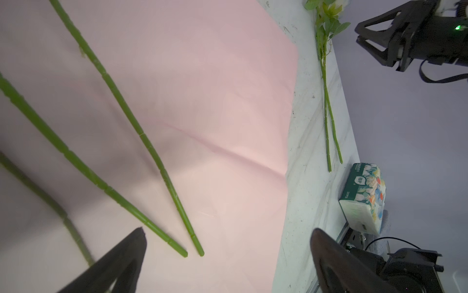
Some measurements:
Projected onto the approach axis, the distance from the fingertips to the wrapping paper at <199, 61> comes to 17 cm.
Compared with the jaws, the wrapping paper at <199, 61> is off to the left.
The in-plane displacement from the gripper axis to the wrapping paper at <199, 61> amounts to 4 cm to the left and 8 cm up.
